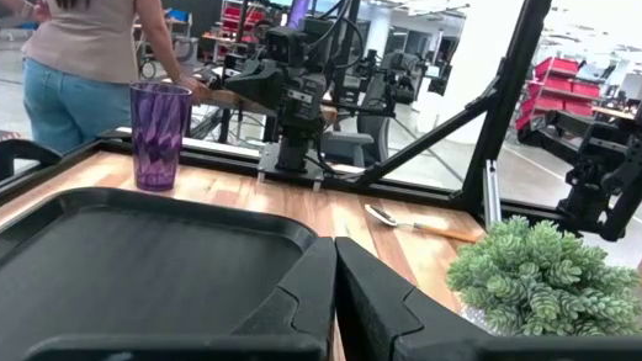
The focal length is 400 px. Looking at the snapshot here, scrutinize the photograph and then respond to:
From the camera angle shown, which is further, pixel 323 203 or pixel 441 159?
pixel 441 159

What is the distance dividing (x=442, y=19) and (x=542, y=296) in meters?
5.492

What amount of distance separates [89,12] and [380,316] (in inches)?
57.54

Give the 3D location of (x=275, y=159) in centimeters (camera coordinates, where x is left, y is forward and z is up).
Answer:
(9.3, 80.6, 4.2)

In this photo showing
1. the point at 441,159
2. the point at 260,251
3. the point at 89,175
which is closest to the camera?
the point at 260,251

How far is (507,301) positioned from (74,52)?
1.365 m

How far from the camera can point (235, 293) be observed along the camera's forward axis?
1.366ft

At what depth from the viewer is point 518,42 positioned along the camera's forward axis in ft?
2.324

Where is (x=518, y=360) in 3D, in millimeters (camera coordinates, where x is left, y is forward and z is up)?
(-18, 36, -16)

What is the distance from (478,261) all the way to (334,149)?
5.985 ft

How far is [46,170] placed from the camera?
0.578 m

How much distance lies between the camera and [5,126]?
314.5cm

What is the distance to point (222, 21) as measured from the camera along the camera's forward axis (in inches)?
189.46

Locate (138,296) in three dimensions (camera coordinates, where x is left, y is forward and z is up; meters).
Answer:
(0.179, 0.380, -0.114)

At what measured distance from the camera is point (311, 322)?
6.1 cm

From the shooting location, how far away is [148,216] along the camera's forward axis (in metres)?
0.534

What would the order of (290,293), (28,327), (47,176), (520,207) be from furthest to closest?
(520,207)
(47,176)
(28,327)
(290,293)

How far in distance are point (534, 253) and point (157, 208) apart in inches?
17.97

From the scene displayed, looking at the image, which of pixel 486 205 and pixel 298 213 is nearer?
pixel 298 213

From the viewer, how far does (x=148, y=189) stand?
24.35 inches

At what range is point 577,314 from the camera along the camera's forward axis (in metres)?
0.328

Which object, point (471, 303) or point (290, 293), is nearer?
point (290, 293)

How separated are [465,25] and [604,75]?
191.4 centimetres
